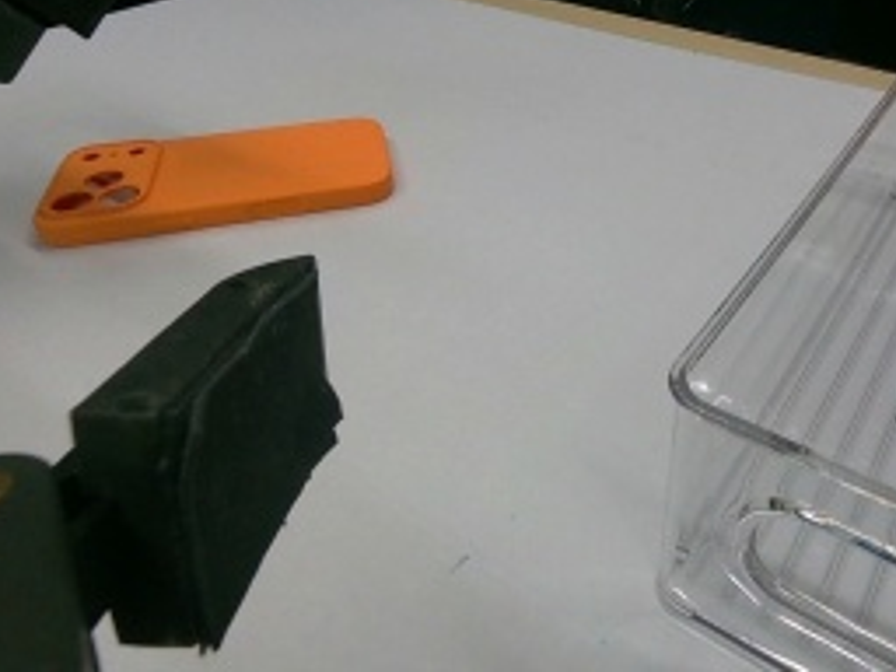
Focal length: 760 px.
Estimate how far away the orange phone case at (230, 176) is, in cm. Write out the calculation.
Real span ≈ 14.7 cm
Edges: (45, 199), (385, 157)
Span in pixels = √((385 - 45)² + (199 - 157)²) = 343 px
Depth = focal length · real span / span in pixels = 760 · 14.7 / 343 = 32.6 cm
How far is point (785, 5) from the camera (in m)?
1.828
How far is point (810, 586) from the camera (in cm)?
18.1
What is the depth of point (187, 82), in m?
0.470
